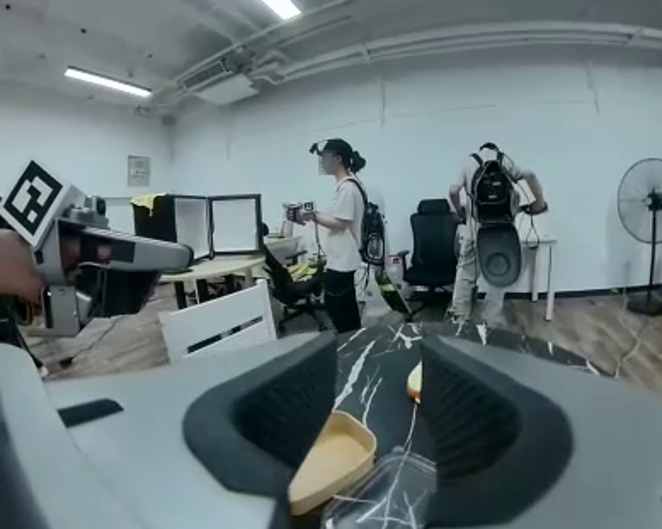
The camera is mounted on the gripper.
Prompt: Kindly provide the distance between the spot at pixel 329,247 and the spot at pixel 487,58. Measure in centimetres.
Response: Looks like 268.8cm.

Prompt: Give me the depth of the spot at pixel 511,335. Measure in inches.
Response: I'd estimate 23.0in.

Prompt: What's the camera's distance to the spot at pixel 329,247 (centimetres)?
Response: I'd say 159.7cm.

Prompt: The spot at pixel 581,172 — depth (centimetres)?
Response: Close to 172.1cm.

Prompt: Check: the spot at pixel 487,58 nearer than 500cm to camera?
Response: Yes

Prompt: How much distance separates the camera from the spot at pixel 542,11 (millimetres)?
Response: That's 1294mm.

